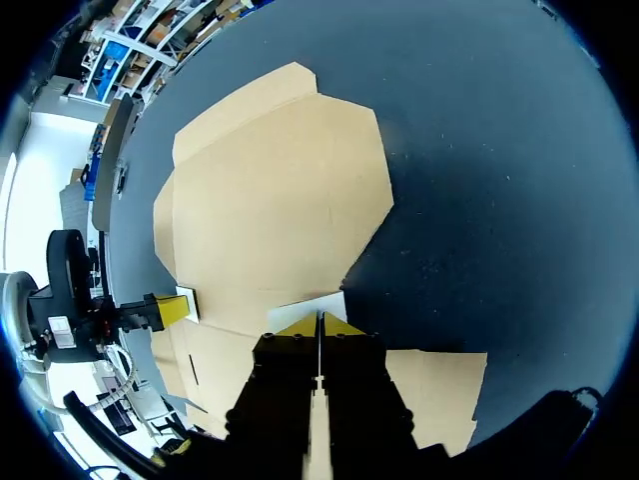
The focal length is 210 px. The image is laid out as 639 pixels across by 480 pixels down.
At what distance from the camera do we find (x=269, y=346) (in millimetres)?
74

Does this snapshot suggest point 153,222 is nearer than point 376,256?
No

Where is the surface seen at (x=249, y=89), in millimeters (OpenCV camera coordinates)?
(-69, -144, 154)

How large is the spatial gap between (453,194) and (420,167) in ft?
0.08

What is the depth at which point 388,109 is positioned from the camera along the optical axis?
109 mm

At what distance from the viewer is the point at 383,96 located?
0.361 feet

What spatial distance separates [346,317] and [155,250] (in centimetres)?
25.5

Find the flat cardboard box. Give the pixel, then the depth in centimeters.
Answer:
(269, 200), 14.0 centimeters

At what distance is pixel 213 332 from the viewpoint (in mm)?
167

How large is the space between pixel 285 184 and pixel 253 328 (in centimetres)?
10.9

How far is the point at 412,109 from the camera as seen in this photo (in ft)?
0.34

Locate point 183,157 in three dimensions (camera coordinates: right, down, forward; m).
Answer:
(-0.163, -0.097, 0.194)

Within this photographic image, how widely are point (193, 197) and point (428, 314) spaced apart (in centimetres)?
22.0

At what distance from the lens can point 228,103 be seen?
0.16m

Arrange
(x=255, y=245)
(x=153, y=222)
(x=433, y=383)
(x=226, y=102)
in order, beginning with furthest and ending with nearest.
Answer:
1. (x=153, y=222)
2. (x=226, y=102)
3. (x=255, y=245)
4. (x=433, y=383)

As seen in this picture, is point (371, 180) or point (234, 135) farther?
point (234, 135)

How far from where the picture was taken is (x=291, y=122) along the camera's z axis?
13.5 cm

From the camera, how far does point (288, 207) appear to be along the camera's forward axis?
0.439ft
